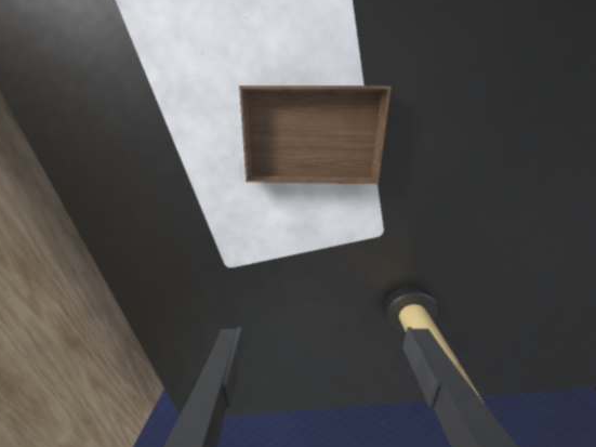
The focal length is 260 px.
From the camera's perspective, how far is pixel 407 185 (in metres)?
0.387

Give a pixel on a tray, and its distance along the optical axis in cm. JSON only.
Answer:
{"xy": [314, 133], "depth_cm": 36.3}

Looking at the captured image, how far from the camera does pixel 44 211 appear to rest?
1.587ft

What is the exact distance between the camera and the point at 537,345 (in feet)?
1.588

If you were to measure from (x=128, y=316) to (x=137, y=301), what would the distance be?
0.046m

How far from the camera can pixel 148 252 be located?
1.442ft

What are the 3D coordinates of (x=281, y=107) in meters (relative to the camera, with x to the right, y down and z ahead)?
(-0.022, -0.151, 0.353)

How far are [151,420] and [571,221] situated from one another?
236.8 cm

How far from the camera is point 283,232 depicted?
41.8 centimetres

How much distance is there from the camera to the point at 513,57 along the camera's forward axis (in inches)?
12.99

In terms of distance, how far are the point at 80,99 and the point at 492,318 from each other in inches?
28.94

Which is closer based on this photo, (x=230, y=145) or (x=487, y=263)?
(x=230, y=145)

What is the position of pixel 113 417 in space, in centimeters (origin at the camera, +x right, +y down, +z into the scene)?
(-39.9, 41.7, 53.5)

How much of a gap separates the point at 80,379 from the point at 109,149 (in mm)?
446

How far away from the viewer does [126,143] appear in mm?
378

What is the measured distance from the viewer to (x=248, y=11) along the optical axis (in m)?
0.321
